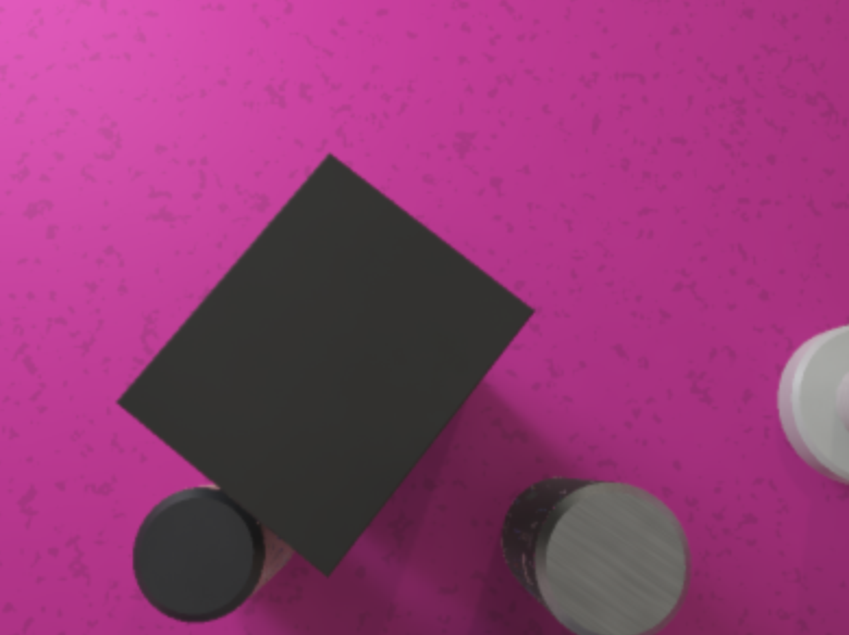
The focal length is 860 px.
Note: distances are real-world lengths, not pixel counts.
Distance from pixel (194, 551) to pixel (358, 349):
12.3 centimetres
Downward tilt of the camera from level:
80°
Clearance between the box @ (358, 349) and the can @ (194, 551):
1.0 centimetres
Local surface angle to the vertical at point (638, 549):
90°
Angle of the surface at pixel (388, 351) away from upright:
90°
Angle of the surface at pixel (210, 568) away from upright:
90°
